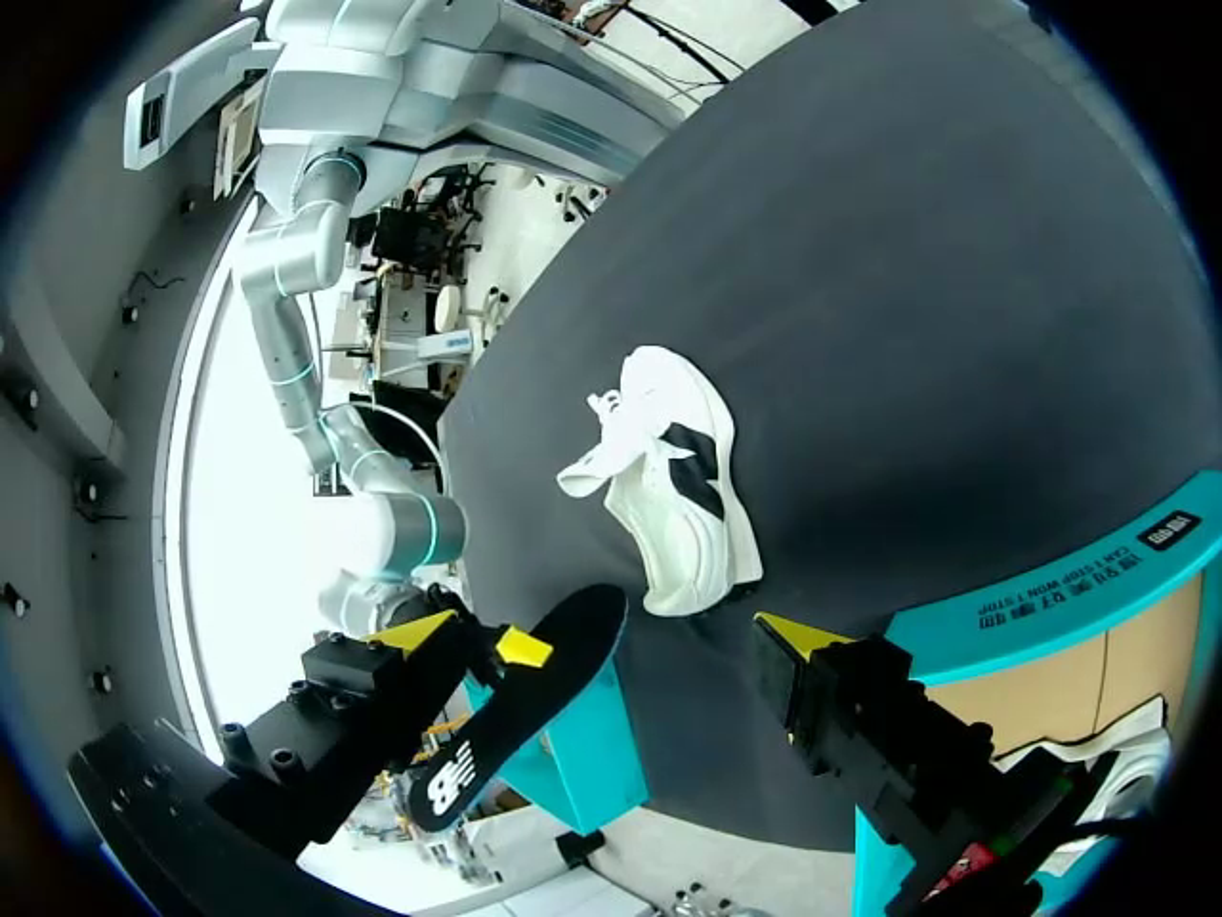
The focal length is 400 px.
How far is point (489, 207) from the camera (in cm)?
288.5
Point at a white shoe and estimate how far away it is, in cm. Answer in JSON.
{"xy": [663, 449], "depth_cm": 37.0}
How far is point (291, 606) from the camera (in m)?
2.150
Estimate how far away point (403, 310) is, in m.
3.036
